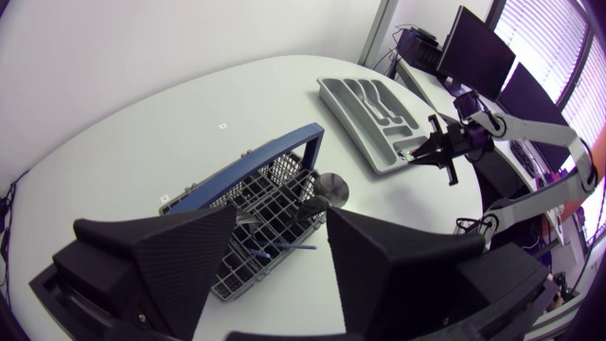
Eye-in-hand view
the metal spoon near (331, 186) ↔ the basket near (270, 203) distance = 3.7 in
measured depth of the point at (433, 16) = 54.3 in
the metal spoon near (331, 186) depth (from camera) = 9.0 in
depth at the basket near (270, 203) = 11.0 in
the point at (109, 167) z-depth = 14.6 in
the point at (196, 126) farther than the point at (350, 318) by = 17.4 in
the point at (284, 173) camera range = 12.5 in
